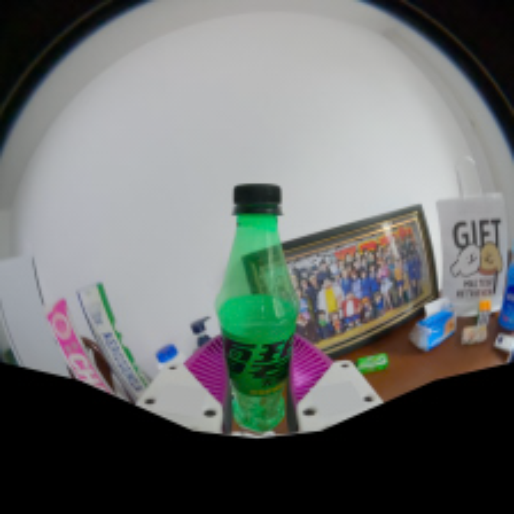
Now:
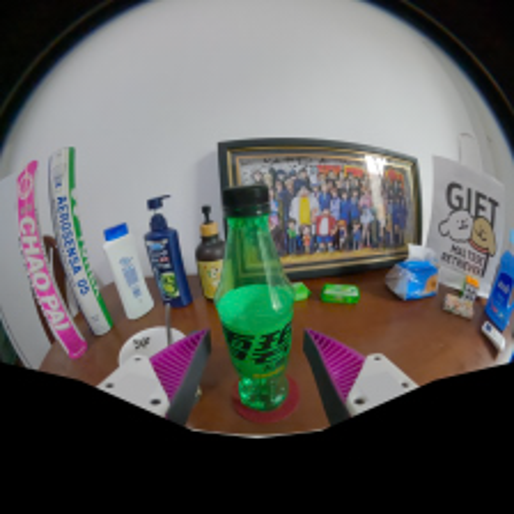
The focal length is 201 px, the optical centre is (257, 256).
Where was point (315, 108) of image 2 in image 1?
[320, 190]
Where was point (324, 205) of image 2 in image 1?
[347, 289]
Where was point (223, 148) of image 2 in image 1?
[246, 259]
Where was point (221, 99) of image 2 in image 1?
[230, 202]
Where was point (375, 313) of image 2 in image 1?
[402, 372]
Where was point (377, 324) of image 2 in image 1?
[404, 382]
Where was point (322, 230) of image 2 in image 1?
[349, 312]
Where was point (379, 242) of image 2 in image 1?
[400, 301]
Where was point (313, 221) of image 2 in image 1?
[339, 307]
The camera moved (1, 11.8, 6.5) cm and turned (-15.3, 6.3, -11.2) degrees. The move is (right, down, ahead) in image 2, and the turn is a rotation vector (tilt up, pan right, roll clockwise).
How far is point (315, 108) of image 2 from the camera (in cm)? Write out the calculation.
Same point in image 1: (320, 190)
Lens distortion: too large to triangulate
Estimated depth ≈ 43.1 cm
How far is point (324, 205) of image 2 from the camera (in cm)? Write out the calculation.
Same point in image 1: (347, 289)
Lens distortion: too large to triangulate
Estimated depth ≈ 47.4 cm
